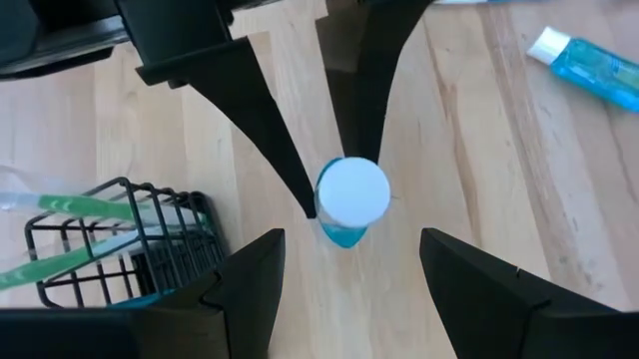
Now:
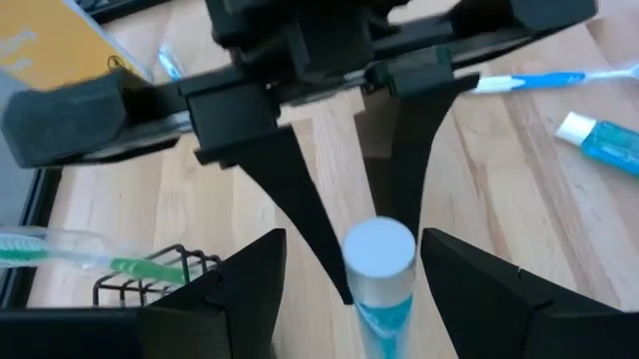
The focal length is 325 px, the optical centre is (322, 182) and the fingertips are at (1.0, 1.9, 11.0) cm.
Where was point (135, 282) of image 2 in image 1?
[76, 221]
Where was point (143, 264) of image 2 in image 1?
[81, 201]
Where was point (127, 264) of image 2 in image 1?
[60, 202]
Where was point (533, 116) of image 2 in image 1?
[508, 32]
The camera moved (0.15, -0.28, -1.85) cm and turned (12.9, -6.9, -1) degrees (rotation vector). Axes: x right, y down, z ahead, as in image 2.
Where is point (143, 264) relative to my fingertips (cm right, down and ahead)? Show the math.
Match in image 1: (81, 201)
Lens distortion: small
Without the rotation = (81, 201) rotated by (-12.9, 6.9, 1) degrees = (129, 268)
Disparity in x = 129 − 143 = -14 px
Pixels from centre = 129 − 322 = -193 px
Depth = (focal length × move right − pixels from centre × move ahead) / disparity = (325 × 0.15 − (-193) × (-1.85)) / (-14) = (48.75 − 357.05) / (-14) = -308.3 / (-14) = 22.0 cm
Right of the camera ≈ -12.3 cm
Down from the camera ≈ 5.6 cm
From the fingertips = (right, down, depth) − fingertips = (-12.3, 5.6, 22.0) − (1.0, 1.9, 11.0) = (-13.3, 3.7, 11.0) cm
Between the fingers? no
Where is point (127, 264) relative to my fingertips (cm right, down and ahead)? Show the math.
Match in image 1: (60, 202)
Lens distortion: small
Without the rotation = (60, 202) rotated by (-12.9, 6.9, 1) degrees = (110, 269)
Disparity in x = 110 − 127 = -17 px
Pixels from centre = 110 − 322 = -212 px
Depth = (focal length × move right − pixels from centre × move ahead) / disparity = (325 × 0.15 − (-212) × (-1.85)) / (-17) = (48.75 − 392.2) / (-17) = -343.45 / (-17) = 20.2 cm
Right of the camera ≈ -12.3 cm
Down from the camera ≈ 5.2 cm
From the fingertips = (right, down, depth) − fingertips = (-12.3, 5.2, 20.2) − (1.0, 1.9, 11.0) = (-13.3, 3.3, 9.2) cm
Between the fingers? no
